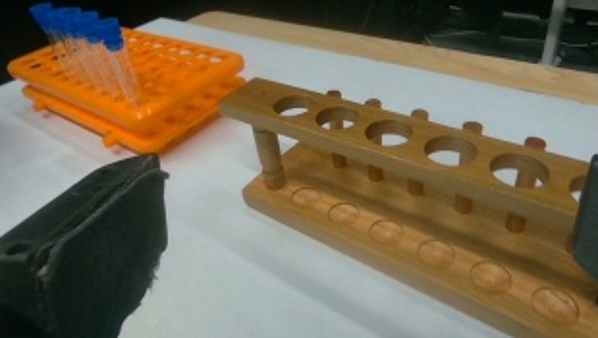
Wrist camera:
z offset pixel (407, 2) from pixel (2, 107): 50.2 in.
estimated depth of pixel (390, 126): 8.2 in.
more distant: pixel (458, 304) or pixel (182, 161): Pixel (182, 161).
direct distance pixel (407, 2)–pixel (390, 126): 69.3 in.
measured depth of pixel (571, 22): 72.1 in.
